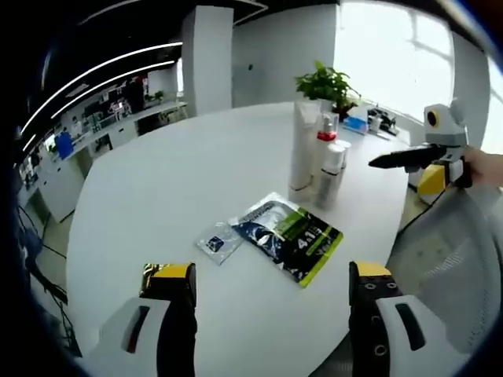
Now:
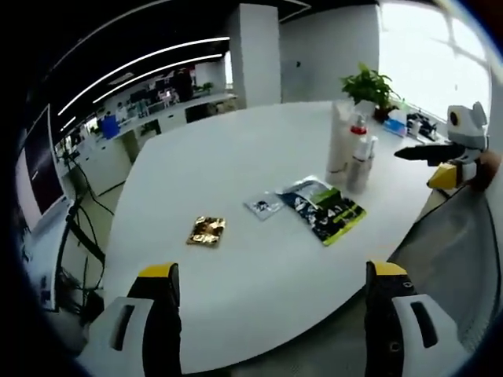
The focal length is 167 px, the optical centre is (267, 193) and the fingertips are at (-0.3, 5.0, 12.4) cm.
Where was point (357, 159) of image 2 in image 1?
[327, 172]
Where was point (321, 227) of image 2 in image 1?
[293, 264]
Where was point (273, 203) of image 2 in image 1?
[229, 239]
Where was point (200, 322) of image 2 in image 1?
out of view
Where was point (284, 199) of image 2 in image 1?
[242, 232]
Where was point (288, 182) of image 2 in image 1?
[244, 208]
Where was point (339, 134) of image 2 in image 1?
[303, 143]
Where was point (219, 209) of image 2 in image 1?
[167, 252]
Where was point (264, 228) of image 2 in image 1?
[222, 275]
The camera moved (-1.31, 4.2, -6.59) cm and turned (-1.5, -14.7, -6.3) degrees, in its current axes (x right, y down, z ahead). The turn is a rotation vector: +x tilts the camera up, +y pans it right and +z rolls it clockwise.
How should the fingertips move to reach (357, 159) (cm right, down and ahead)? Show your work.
Same point in image 1: (327, 172)
Lens distortion: too large to triangulate
Estimated depth ≈ 28.8 cm
Right of the camera ≈ 17.4 cm
Down from the camera ≈ -6.6 cm
From the fingertips = (right, down, depth) − fingertips = (17.4, -6.6, 28.8) − (-0.3, 5.0, 12.4) = (17.7, -11.6, 16.4) cm
Would closing now pinch that exact spot? no
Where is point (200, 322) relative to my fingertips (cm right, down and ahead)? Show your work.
Same point in image 1: out of view, so can't triangulate
Estimated depth ≈ 16.0 cm
Right of the camera ≈ -9.1 cm
Down from the camera ≈ 17.3 cm
From the fingertips = (right, down, depth) − fingertips = (-9.1, 17.3, 16.0) − (-0.3, 5.0, 12.4) = (-8.8, 12.3, 3.6) cm
Would closing now pinch that exact spot? no
